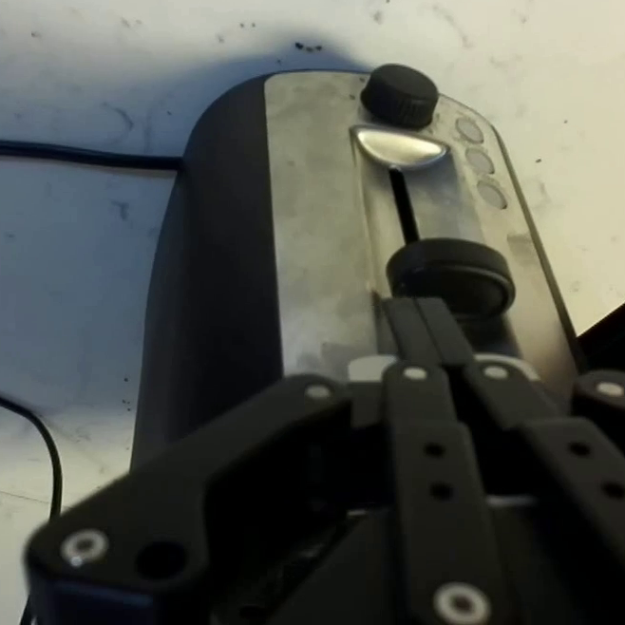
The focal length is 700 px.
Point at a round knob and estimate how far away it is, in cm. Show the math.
Location: (402, 95)
Endpoints: (365, 85), (435, 107)
Size in the image = √((435 − 365)² + (107 − 85)²) = 73 px
True size ≈ 2.7 cm
Depth = focal length × true size ÷ size in the image = 700 × 2.7 ÷ 73 = 25.9 cm
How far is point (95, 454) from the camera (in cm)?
50.4
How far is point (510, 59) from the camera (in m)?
0.300
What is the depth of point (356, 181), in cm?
22.9
